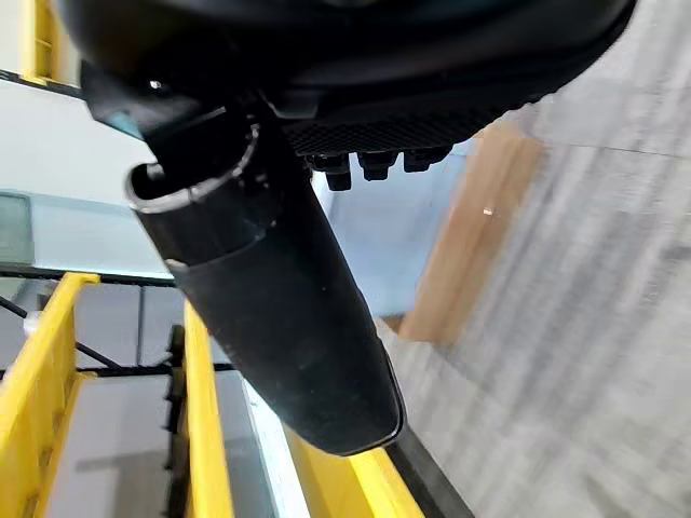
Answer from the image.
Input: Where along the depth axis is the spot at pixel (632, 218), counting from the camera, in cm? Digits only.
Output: 55.2
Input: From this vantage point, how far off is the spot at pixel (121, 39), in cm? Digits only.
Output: 4.6
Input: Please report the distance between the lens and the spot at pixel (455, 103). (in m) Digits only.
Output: 0.061
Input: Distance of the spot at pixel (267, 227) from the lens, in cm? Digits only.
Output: 5.9
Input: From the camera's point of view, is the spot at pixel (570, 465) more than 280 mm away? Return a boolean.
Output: True
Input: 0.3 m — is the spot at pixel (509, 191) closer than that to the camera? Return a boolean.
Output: False
